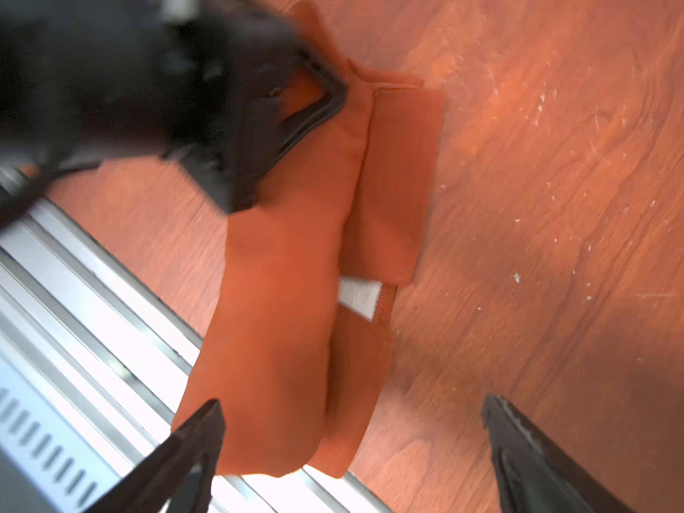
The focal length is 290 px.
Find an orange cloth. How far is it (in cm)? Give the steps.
Location: (278, 314)
Edge pixels: (259, 473), (370, 69)
Span in the image = √((370 − 259)² + (473 − 69)²) = 419 px
Physical span ≈ 24.6 cm
Depth = focal length × physical span ÷ span in the image = 290 × 24.6 ÷ 419 = 17.0 cm
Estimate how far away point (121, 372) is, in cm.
19.4
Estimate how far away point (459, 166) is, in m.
0.206
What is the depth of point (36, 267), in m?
0.205
